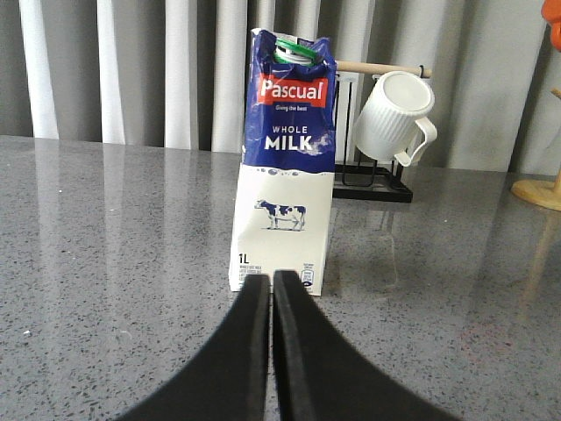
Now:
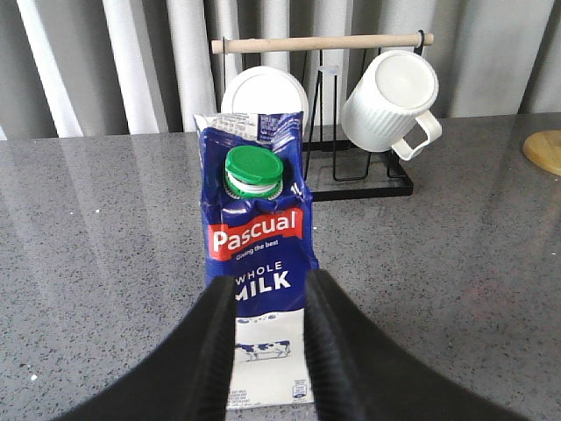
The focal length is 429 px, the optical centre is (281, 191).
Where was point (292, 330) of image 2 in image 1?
[308, 194]
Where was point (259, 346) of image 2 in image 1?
[280, 209]
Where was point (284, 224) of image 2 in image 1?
[312, 95]
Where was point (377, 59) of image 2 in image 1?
[385, 75]
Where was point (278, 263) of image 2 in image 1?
[304, 128]
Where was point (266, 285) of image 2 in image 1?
[293, 144]
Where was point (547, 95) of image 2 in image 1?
[533, 158]
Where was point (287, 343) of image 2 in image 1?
[303, 210]
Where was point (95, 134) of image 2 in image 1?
[135, 143]
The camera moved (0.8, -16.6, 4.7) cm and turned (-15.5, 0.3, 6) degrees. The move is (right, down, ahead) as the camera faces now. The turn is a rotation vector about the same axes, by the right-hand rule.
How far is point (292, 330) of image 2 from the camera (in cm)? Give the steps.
Same point in image 1: (308, 194)
Lens distortion: small
With the camera's turn undone = (308, 194) rotated by (15.5, -0.3, -6) degrees = (301, 73)
Disparity in y = 73 - 330 = -257 px
Pixels from centre = 73 - 191 = -118 px
Depth = (focal length * move down - pixels from centre * move ahead) / disparity = (429 * (-16.6) - (-118) * 4.7) / (-257) = (-7121.4 - (-554.6)) / (-257) = -6566.8 / (-257) = 25.6 cm
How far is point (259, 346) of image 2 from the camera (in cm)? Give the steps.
Same point in image 1: (280, 209)
Lens distortion: small
With the camera's turn undone = (280, 209) rotated by (15.5, -0.3, -6) degrees = (273, 92)
Disparity in y = 92 - 346 = -254 px
Pixels from centre = 92 - 191 = -99 px
Depth = (focal length * move down - pixels from centre * move ahead) / disparity = (429 * (-16.6) - (-99) * 4.7) / (-254) = (-7121.4 - (-465.3)) / (-254) = -6656.1 / (-254) = 26.2 cm
